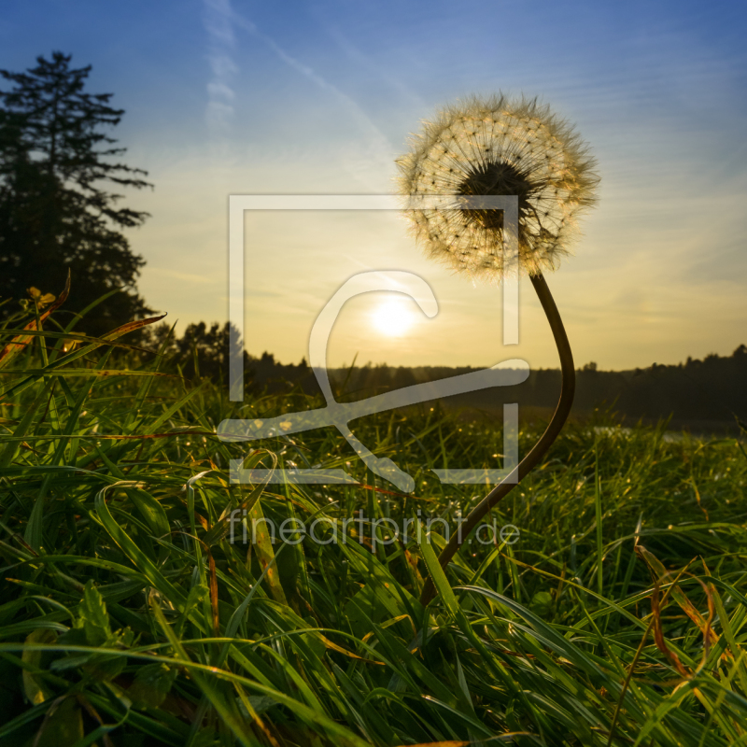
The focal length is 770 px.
Question: camera to the dandelion stem at column 538, row 445 distance pls
A) 17.1 centimeters
B) 24.2 centimeters
Answer: A)

Question: camera to the surface at column 388, row 595 distance pls
A) 36.7 centimeters
B) 18.4 centimeters
C) 73.2 centimeters
D) 146.0 centimeters
Answer: B)

Question: camera to the surface at column 458, row 253 distance pls
A) 128.9 centimeters
B) 70.2 centimeters
C) 20.8 centimeters
D) 38.2 centimeters
Answer: C)

Question: camera to the surface at column 411, row 611 distance pls
A) 35.9 centimeters
B) 9.1 centimeters
C) 18.0 centimeters
D) 4.6 centimeters
Answer: C)

Question: camera to the surface at column 546, row 187 distance pls
A) 29.0 centimeters
B) 42.6 centimeters
C) 19.7 centimeters
Answer: C)

